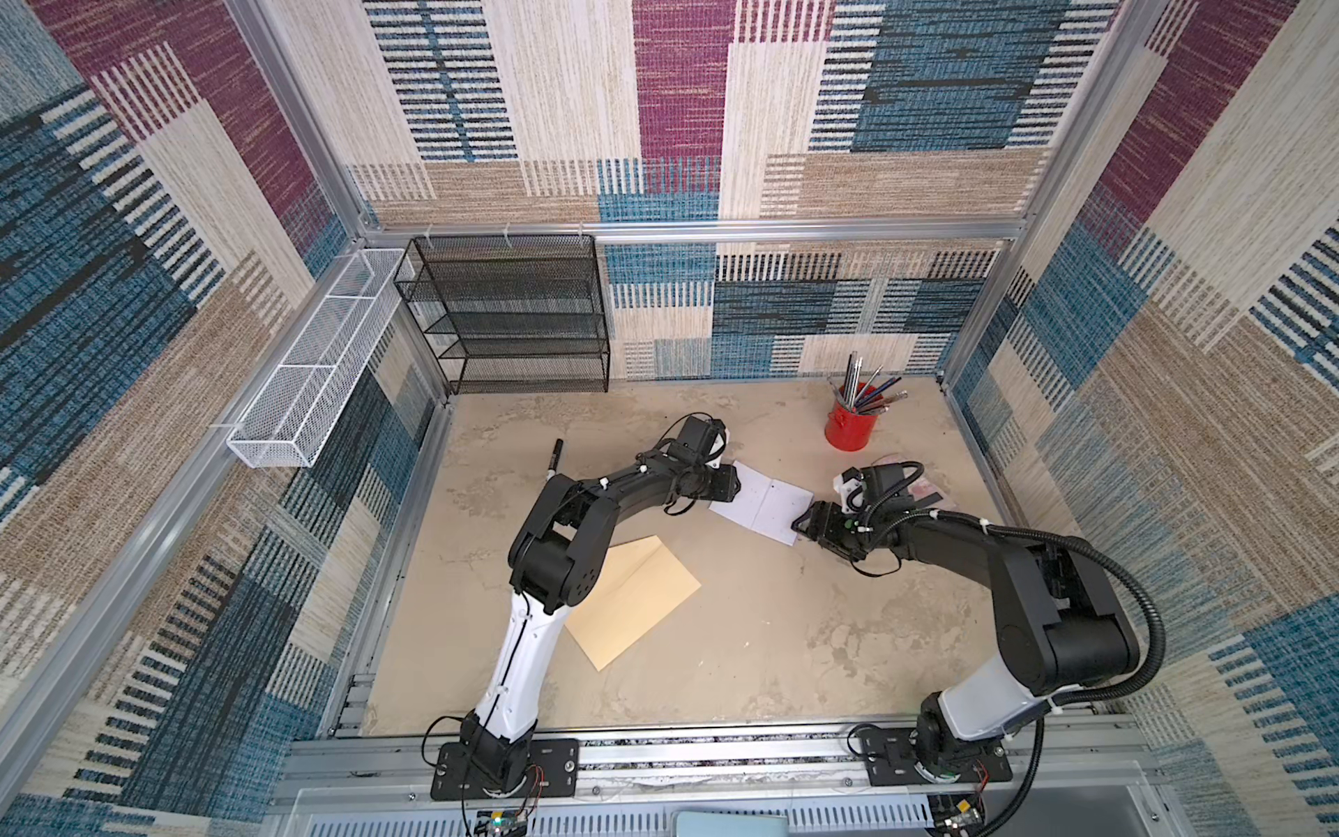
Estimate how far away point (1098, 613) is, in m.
0.474
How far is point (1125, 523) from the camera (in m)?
0.784
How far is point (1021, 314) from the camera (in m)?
1.005
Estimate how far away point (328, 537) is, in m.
0.861
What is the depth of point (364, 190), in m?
0.900
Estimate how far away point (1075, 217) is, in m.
0.865
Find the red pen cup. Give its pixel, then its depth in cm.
(847, 428), 106.6 cm
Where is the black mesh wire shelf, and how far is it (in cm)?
(496, 308), 110.9 cm
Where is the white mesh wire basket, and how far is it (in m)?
(291, 418), 0.716 m
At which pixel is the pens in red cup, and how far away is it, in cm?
(863, 395), 106.9 cm
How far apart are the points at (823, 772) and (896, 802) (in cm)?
10.1
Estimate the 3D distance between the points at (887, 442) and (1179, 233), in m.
0.554
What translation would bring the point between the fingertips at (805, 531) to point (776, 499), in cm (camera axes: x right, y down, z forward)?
-3.8, -5.0, 7.3
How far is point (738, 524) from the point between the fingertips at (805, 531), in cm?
12.2
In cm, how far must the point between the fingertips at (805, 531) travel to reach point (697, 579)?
21.4
